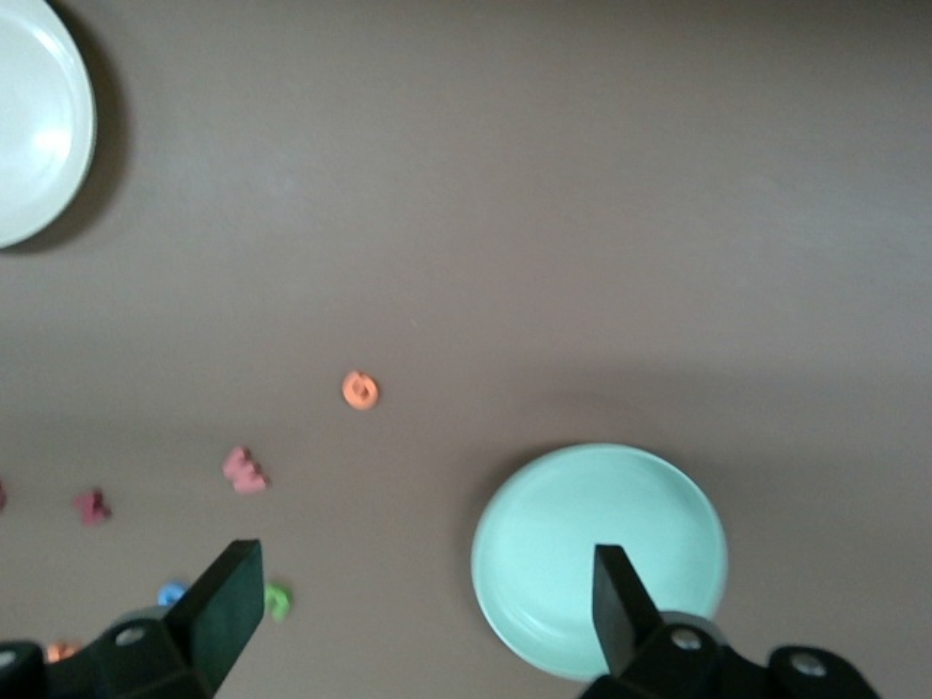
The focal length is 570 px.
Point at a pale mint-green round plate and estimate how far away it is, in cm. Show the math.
Position in the image: (577, 498)
Opposite edges: (483, 612), (703, 496)
Size in pixels = sqrt((703 - 483)^2 + (612 - 496)^2) = 249 px
Actual size ≈ 19.6 cm
Distance from the camera = focal length * actual size / size in pixels = 570 * 19.6 / 249 = 44.9 cm
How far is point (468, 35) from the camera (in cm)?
40.8
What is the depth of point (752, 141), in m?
0.416
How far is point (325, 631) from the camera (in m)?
0.475
